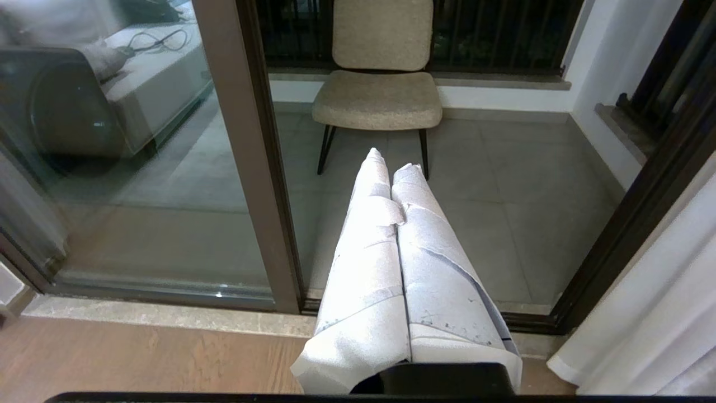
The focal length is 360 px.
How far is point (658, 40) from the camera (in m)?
1.627
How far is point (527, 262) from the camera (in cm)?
151.9
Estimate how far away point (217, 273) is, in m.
1.230
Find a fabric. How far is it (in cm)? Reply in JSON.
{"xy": [364, 101], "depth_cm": 182.4}
